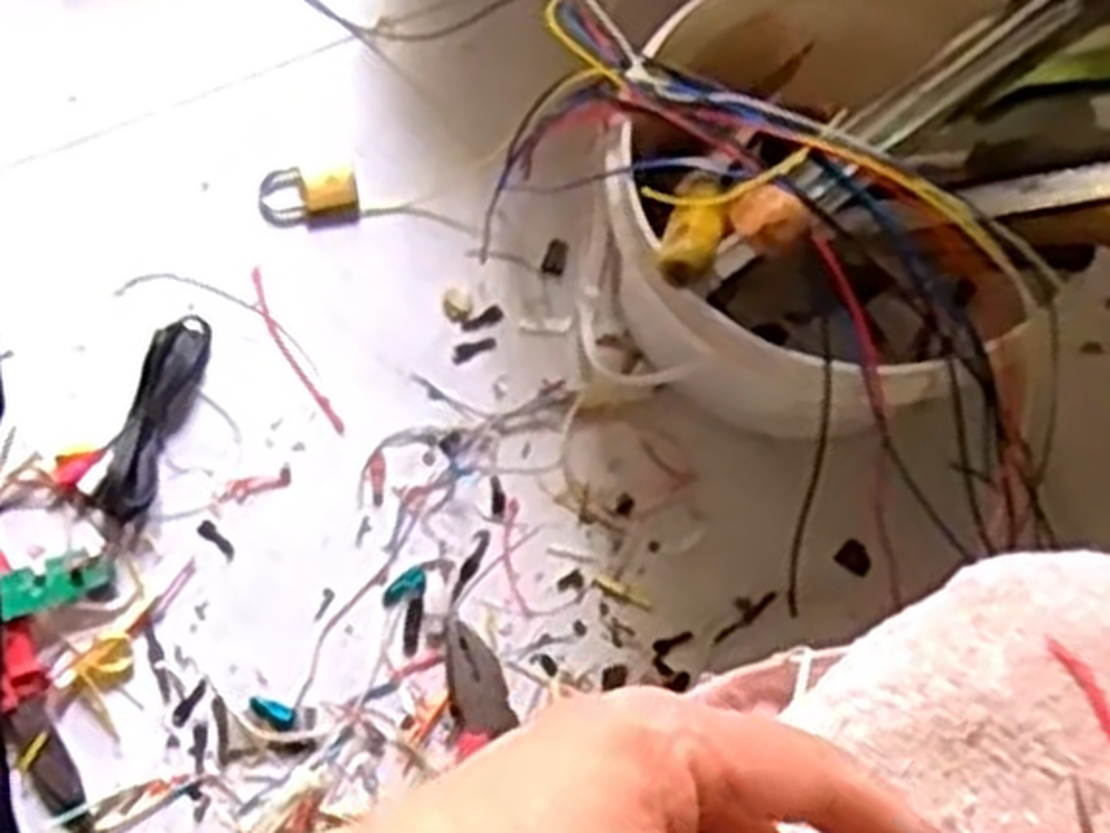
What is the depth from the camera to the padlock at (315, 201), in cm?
88.9
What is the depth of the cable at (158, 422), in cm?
84.8
